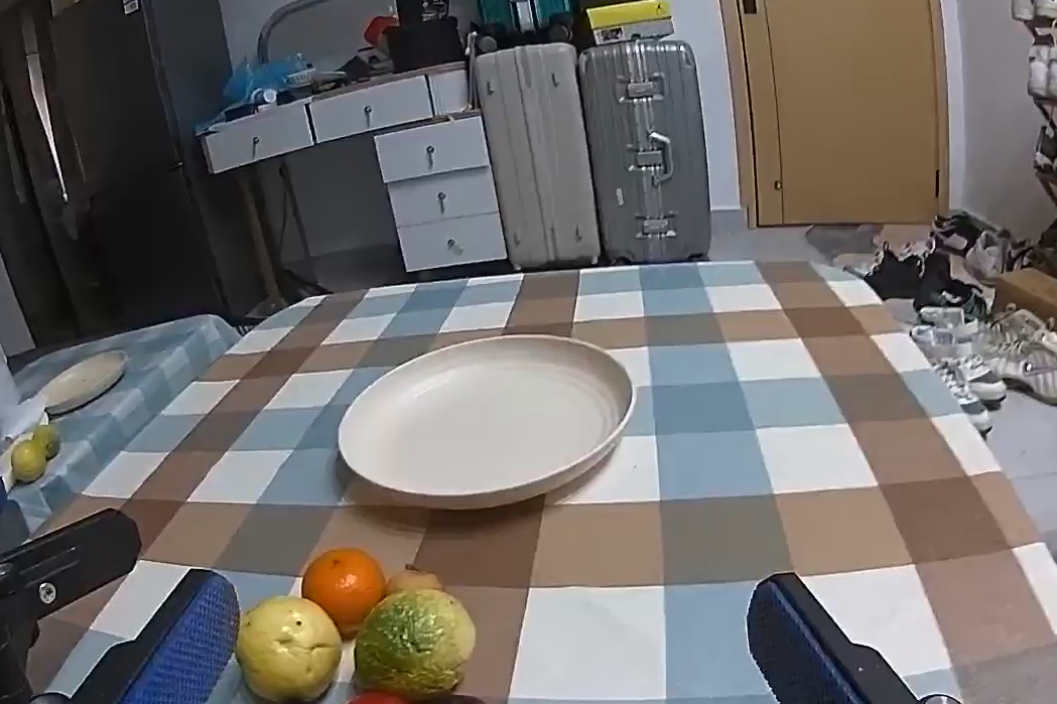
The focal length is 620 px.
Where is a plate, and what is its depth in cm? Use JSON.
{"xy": [484, 423], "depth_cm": 43.4}
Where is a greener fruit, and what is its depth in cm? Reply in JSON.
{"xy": [416, 642], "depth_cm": 23.0}
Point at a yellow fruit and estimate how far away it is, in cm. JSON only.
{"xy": [30, 459], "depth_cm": 66.1}
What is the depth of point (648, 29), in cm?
165.9
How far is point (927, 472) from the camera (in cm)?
30.8
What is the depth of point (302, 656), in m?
0.23
